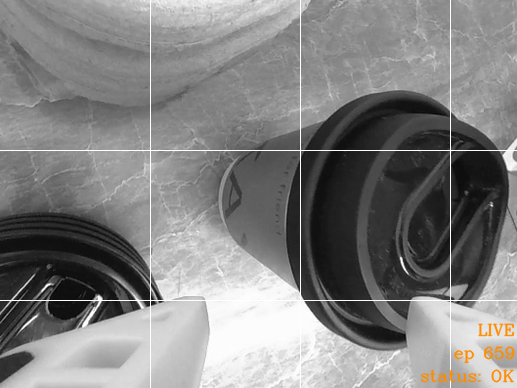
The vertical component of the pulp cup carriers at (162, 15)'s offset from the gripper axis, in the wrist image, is 67 millimetres up.
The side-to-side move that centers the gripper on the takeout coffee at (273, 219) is 12 millimetres to the left.
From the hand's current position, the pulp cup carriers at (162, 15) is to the left.
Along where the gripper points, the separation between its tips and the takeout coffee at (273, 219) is 44 millimetres.
